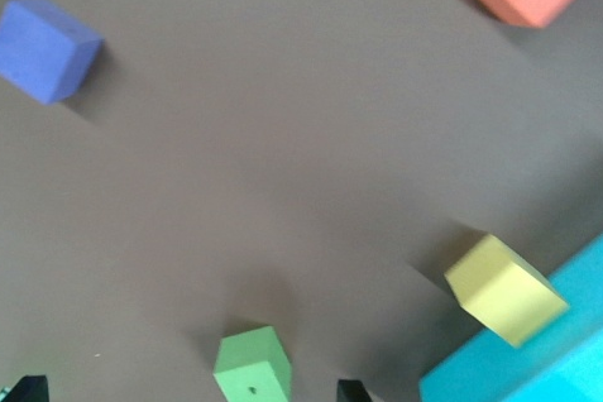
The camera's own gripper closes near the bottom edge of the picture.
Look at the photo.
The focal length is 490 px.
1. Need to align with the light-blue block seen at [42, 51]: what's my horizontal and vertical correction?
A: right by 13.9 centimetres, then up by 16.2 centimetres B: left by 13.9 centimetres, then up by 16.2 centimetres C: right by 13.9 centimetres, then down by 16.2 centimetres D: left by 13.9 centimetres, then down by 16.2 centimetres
B
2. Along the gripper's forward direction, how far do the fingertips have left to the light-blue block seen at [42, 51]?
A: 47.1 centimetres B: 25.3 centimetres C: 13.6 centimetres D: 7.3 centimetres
B
